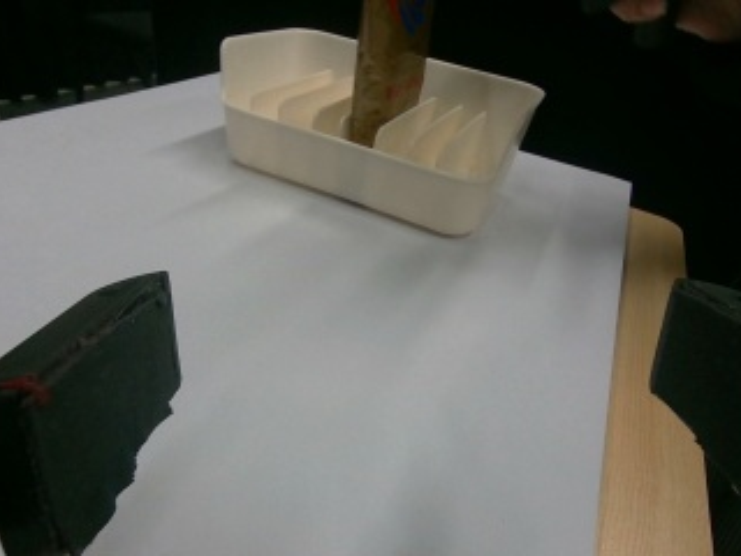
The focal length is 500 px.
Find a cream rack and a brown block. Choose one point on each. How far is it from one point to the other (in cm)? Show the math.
Cream rack: at (387, 174), depth ≈ 35.2 cm
Brown block: at (387, 70), depth ≈ 35.9 cm
Difference across the image ≈ 7.6 cm
Depth difference = 35.9 - 35.2 = 0.7 cm
Total distance = √(difference across the image² + depth difference²) = √(7.6² + 0.7²) = 7.6 cm
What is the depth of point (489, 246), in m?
0.370
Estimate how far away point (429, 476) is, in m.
0.202
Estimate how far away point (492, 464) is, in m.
0.212
